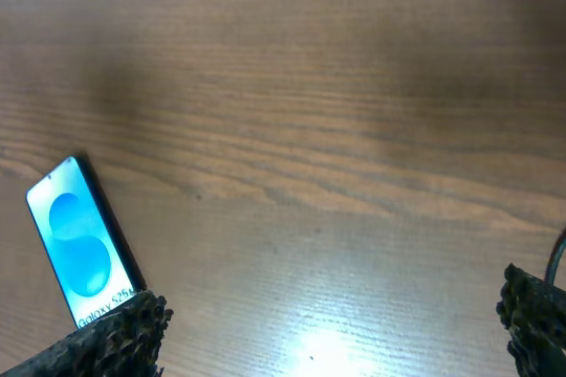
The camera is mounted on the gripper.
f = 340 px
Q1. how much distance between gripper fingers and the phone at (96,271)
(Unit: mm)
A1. roughly 290 millimeters

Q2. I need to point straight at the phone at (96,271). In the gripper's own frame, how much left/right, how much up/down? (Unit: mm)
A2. 200 millimeters left; 123 millimeters down

